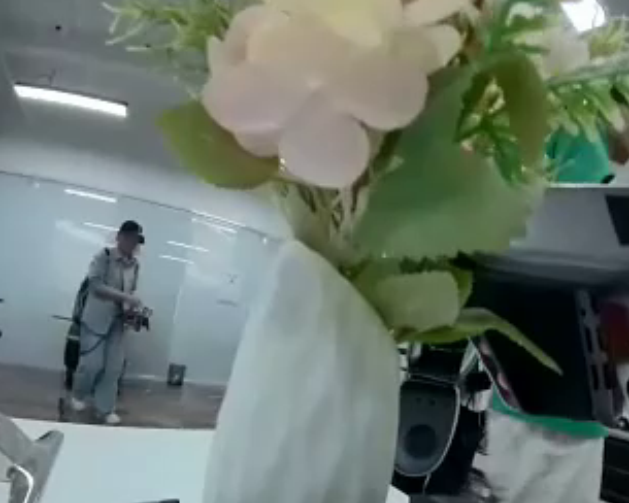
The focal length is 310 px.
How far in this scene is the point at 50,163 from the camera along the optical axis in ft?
11.608

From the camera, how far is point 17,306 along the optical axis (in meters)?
2.953

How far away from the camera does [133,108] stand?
4.064 m

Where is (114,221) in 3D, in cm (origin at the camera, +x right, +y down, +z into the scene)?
(-262.8, -52.6, 384.0)

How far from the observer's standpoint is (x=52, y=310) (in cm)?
318.0

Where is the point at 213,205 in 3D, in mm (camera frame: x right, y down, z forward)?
(-1455, -714, 4563)

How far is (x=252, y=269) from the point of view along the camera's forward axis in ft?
15.462

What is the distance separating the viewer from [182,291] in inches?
162.24

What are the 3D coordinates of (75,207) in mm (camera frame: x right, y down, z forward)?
(-3082, -764, 3610)

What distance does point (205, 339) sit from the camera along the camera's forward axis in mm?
4146

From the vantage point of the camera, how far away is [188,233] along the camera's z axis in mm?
4320

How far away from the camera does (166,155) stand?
432.5 cm
